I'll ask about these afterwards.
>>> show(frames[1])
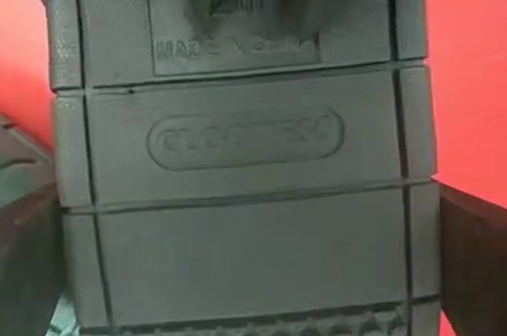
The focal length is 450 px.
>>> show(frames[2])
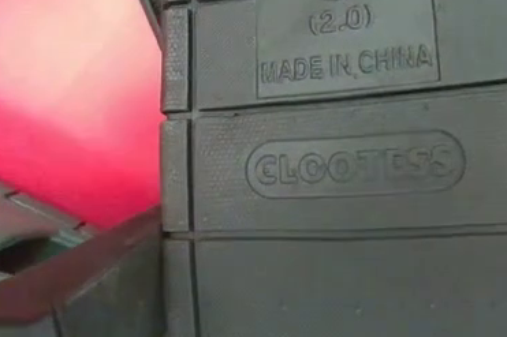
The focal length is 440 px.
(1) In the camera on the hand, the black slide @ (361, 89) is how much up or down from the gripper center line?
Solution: up: 3.4cm
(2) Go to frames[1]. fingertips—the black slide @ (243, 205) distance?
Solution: ~2.3cm
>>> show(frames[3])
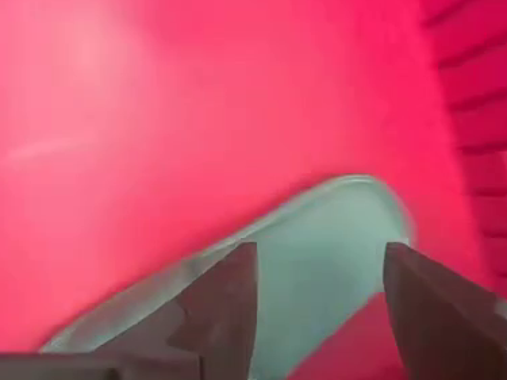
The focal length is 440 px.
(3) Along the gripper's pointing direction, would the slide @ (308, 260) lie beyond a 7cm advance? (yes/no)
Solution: yes
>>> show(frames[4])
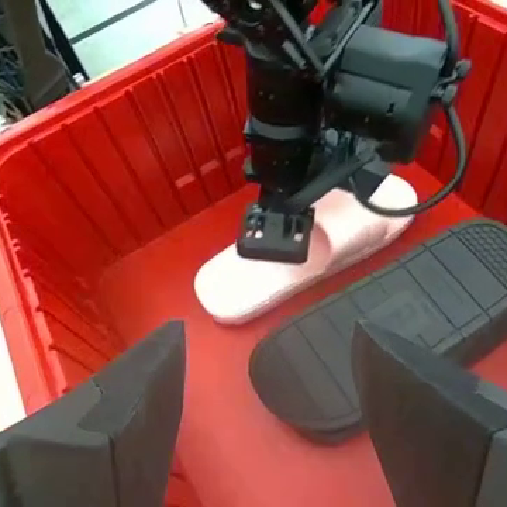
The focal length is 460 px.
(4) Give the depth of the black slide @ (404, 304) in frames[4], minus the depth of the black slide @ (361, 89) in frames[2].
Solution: 26.8cm
